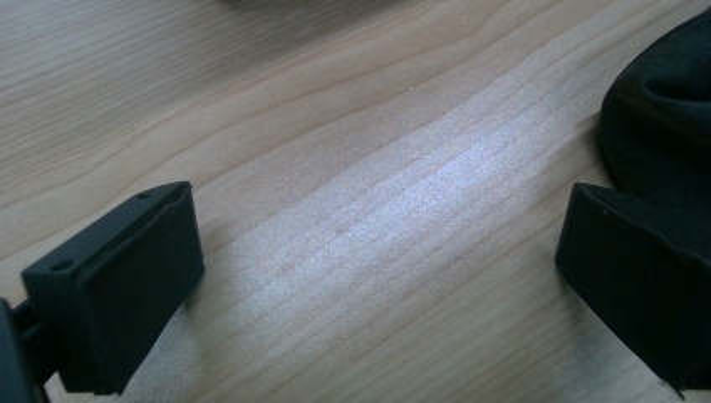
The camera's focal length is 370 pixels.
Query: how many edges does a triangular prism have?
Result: a triangular prism has nine edges.
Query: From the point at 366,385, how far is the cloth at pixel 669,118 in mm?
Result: 99 millimetres.
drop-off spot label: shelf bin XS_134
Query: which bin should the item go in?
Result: it should go in bin XS_134.
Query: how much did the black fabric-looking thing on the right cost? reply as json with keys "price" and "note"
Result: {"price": null, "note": "can't tell the price from a photo"}
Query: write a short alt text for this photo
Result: two black gripper jaws are held open over a light wood-grain surface, with some dark fabric at the right edge.
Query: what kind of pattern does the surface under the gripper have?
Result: wavy wood grain lines
